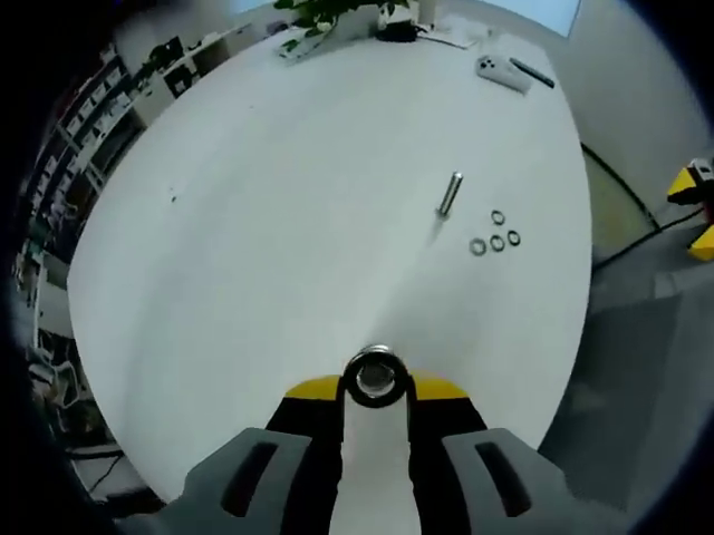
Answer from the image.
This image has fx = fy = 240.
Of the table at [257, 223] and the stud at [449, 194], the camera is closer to the stud.
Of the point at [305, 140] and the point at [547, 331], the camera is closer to the point at [547, 331].
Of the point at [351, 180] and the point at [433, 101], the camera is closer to the point at [351, 180].
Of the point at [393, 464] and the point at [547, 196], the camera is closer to the point at [393, 464].
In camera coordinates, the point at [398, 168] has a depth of 259 mm.
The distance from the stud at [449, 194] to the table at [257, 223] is 207 mm.
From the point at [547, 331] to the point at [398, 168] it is 248 mm.
